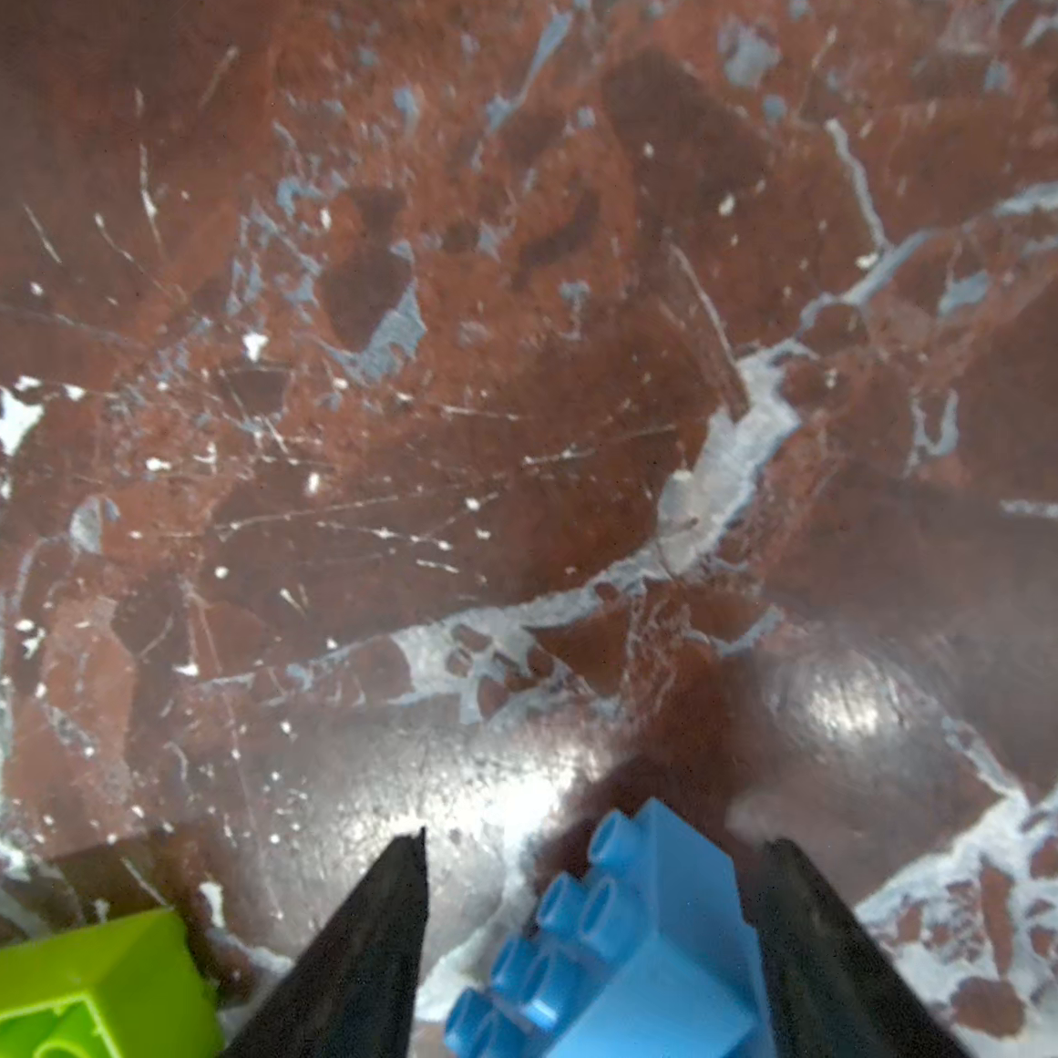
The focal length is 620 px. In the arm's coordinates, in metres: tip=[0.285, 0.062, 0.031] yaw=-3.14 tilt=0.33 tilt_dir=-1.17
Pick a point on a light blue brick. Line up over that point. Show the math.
Light blue brick: pixel (641, 950)
Spot straight below the gripper: (592, 777)
Error right in the picture ≈ 0.010 m
Error up in the picture ≈ -0.008 m
Picture right, in the arm's axes = (cos(yaw), sin(yaw)) = (cos(-3.14), sin(-3.14)) = (-1.000, -0.002)
Picture up, in the arm's axes = (-sin(yaw), cos(yaw)) = (0.002, -1.000)
Move = error right * picture right + error up * picture up = 0.010 * (-1.000, -0.002) + (-0.008) * (0.002, -1.000) = (-0.010, 0.008) m
New position = tip + move = (0.285, 0.062) + (-0.010, 0.008) = (0.275, 0.070) m
Distance to move = sqrt((-0.010)^2 + 0.008^2) = 0.013 m
Lined up to begin with (within 0.02 m)? 0.013 < 0.02, so yes
